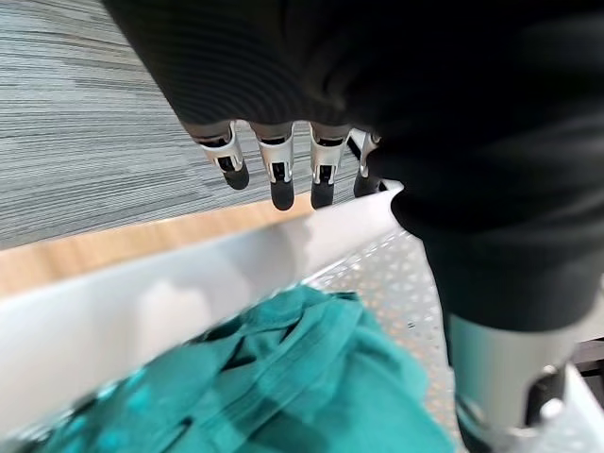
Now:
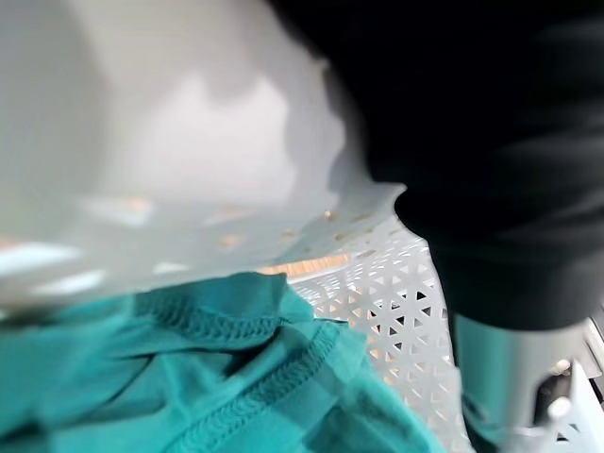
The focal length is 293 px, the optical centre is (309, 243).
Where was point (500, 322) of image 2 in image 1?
on the gripper
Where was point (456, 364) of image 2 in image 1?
on the gripper
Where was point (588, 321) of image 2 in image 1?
on the gripper
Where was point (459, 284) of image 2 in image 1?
on the gripper
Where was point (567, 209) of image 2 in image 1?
on the gripper
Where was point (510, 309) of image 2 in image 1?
on the gripper
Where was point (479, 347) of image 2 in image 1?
on the gripper
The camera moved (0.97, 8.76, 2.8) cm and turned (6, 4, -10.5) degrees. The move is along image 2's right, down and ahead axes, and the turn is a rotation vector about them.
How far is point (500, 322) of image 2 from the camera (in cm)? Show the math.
In image 1: it moves with the camera, so can't triangulate
Depth ≈ 6.5 cm
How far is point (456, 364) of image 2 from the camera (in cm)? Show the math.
In image 1: it moves with the camera, so can't triangulate
Depth ≈ 8.5 cm
